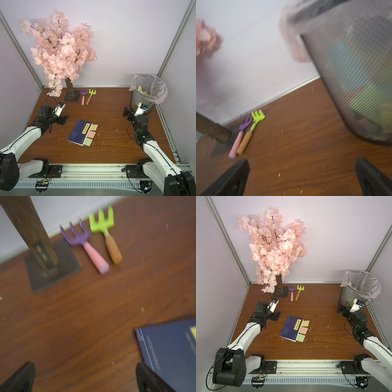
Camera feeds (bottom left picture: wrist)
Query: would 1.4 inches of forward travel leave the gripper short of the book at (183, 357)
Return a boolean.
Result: true
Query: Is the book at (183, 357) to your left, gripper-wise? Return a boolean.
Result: false
